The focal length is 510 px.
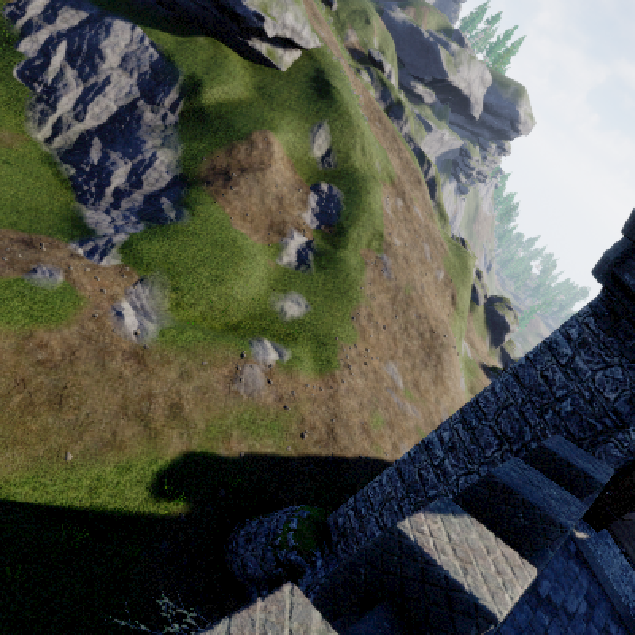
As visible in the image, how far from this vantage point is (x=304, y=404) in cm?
2609

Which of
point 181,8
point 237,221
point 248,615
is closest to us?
point 248,615

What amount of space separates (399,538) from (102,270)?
76.6 ft

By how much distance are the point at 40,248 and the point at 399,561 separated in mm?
24352

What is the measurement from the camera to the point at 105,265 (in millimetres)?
26154

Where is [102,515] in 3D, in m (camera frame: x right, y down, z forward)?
(-6.66, 6.02, 17.95)

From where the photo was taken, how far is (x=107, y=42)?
36.0 meters

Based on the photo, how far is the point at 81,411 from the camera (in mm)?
19653

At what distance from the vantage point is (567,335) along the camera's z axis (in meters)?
13.7

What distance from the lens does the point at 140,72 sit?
3668 cm

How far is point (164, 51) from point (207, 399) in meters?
28.6

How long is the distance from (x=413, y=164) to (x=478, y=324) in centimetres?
2408

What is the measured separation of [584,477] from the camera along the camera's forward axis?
32.9ft

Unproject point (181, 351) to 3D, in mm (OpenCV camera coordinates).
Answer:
(-6000, 1330, 24133)

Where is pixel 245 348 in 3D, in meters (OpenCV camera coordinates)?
(-3.51, 1.35, 26.55)

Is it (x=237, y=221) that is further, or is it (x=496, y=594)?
(x=237, y=221)

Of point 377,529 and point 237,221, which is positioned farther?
point 237,221

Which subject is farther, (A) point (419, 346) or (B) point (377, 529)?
(A) point (419, 346)

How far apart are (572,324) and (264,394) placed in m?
15.2

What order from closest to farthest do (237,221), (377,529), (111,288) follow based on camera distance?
(377,529), (111,288), (237,221)

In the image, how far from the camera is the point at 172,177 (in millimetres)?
34341

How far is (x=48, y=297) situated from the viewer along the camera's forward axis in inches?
876

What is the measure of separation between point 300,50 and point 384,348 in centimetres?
3174
